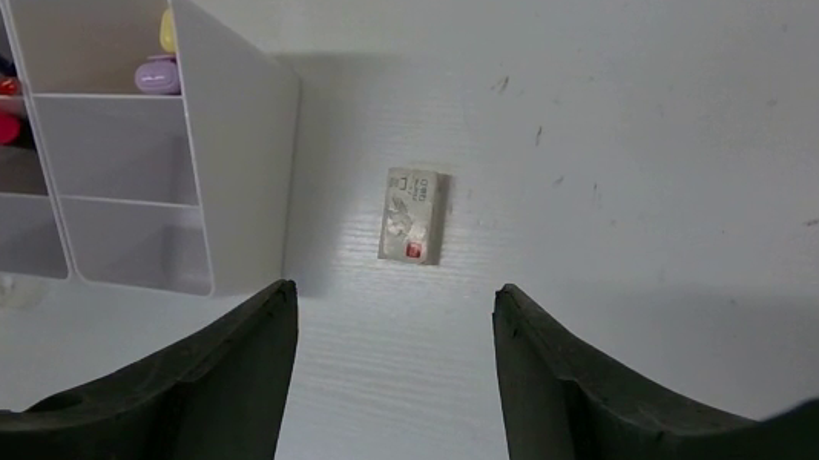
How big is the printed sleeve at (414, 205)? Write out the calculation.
Real size ≈ 5.5 cm
Opposite edges: (408, 263), (419, 168)
Size in the image = sqrt((419 - 408)^2 + (263 - 168)^2) = 96 px
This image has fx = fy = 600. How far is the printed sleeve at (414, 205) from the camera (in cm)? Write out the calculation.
Depth = focal length * real size / size in the image = 600 * 5.5 / 96 = 34.4 cm
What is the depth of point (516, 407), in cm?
11.6
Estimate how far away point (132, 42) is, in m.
0.34
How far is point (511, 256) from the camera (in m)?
0.34
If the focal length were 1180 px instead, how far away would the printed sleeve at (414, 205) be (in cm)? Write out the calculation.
Depth = focal length * real size / size in the image = 1180 * 5.5 / 96 = 67.6 cm
